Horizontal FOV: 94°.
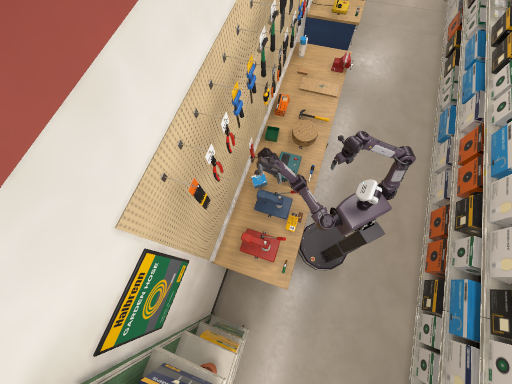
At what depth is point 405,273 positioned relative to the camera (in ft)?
8.80

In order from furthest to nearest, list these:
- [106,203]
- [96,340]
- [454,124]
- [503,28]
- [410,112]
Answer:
[410,112] > [454,124] > [503,28] > [96,340] > [106,203]

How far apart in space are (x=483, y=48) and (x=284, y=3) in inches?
114.47

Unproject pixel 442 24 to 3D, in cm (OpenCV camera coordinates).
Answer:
(309.9, -278.3, 398.4)

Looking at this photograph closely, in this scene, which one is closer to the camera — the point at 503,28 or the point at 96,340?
the point at 96,340

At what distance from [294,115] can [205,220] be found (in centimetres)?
148.9

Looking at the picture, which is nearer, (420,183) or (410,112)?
(420,183)

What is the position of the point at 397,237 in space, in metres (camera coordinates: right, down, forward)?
(1.667, 0.536, 2.825)

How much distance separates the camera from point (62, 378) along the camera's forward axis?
2.392 feet

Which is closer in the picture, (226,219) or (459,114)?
(226,219)

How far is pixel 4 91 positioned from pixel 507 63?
355.6 centimetres

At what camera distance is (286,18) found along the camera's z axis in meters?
2.09

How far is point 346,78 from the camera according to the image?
370.1 cm

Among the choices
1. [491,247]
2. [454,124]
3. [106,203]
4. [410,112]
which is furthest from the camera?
[410,112]

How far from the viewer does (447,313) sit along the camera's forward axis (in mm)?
2050

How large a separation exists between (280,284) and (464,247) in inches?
65.41

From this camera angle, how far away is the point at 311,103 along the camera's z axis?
2473mm

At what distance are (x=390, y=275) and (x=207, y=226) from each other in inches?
87.90

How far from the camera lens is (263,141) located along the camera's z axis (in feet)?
7.70

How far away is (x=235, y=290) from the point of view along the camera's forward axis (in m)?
2.72

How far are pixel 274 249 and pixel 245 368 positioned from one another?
1.46 metres

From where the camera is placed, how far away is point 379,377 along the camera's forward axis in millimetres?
2366

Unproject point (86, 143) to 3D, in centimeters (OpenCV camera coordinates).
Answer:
(-41.2, -11.8, 58.3)
